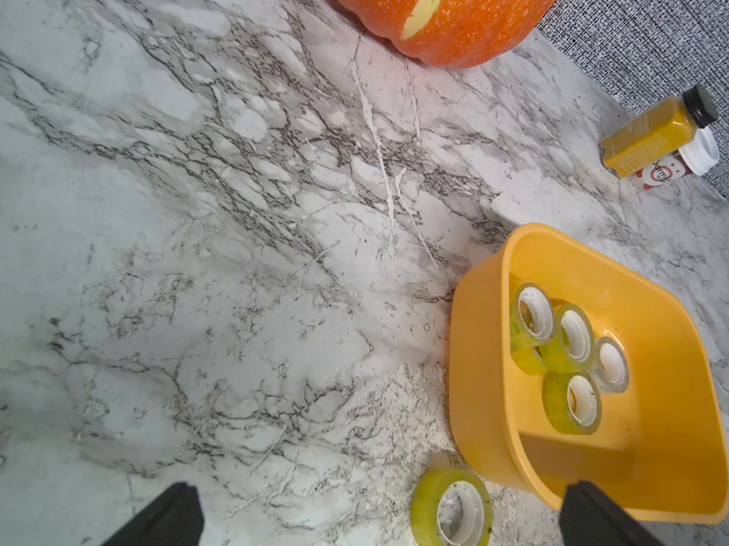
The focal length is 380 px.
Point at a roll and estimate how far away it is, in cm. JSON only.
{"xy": [451, 503], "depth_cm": 22.7}
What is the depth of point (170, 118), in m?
0.209
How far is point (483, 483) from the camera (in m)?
0.226
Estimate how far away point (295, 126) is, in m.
0.249
